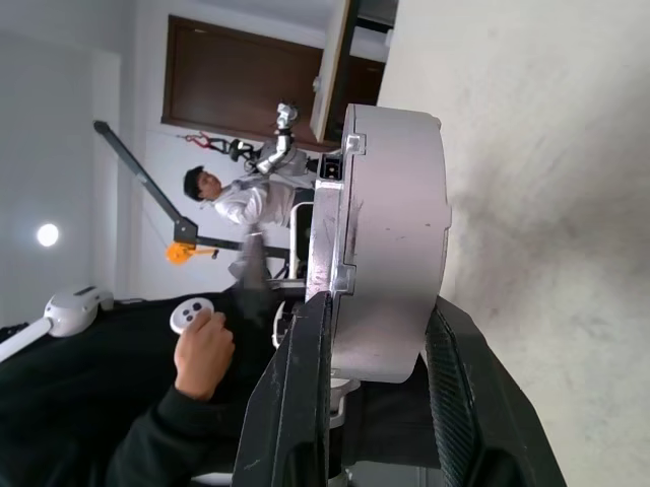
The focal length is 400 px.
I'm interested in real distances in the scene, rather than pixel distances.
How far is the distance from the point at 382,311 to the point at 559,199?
0.457ft

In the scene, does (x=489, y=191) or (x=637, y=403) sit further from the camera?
(x=489, y=191)

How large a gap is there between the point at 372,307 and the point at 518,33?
0.729 ft

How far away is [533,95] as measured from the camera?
21.2 centimetres

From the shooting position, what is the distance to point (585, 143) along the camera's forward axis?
17.2 cm

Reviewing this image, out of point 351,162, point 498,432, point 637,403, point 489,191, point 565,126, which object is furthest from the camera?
point 489,191

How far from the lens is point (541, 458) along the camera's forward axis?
2.39 inches

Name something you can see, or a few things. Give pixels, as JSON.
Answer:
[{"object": "white controller", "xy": [189, 314]}]

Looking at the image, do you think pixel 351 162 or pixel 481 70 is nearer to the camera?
pixel 351 162

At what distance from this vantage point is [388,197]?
0.090 m

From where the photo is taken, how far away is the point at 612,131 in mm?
159

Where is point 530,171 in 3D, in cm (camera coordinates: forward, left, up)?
(20.8, -11.0, 3.8)

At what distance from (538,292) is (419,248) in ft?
0.444

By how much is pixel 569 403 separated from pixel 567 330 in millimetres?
30

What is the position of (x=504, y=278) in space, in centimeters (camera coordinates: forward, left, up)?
(21.9, -10.2, -1.9)

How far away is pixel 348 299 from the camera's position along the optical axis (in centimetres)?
9.1

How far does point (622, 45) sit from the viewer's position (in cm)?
15.9

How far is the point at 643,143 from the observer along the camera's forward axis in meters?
0.145
